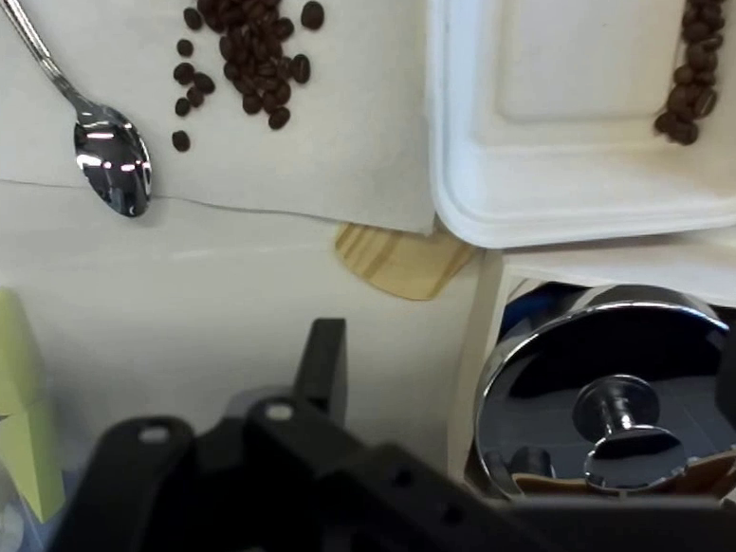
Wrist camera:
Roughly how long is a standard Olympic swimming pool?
50 meters
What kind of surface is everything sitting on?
It's a plain, light-colored, whitish surface, partly covered by a sheet of white paper or cloth.
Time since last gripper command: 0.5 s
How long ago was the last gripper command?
0.5 s ago
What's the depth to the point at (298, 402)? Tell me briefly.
11.9 centimeters.
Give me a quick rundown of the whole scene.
A dark gripper reaches in from the bottom over a pale work surface. Along the top are a metal spoon, a pile of dark brown beans and a white tray with more beans in it. At the lower right a shiny metal lid with a knob sits in a light-colored box, and something yellow-green is at the left edge.
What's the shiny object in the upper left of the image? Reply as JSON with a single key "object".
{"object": "metal spoon"}
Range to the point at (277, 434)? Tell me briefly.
11.0 centimeters, roughly.
